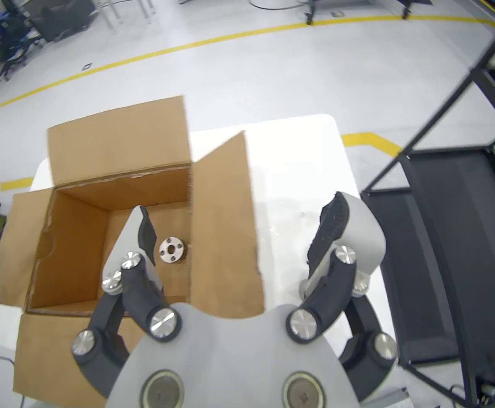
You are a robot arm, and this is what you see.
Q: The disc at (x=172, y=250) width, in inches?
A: About 2.3 inches, judging by the image.
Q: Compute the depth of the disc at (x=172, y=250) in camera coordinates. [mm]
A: 416 millimetres or so.
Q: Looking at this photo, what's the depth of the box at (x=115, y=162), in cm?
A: The depth is 33.3 centimetres.
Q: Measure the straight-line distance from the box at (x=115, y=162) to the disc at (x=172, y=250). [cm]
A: I'd say 21.6 centimetres.
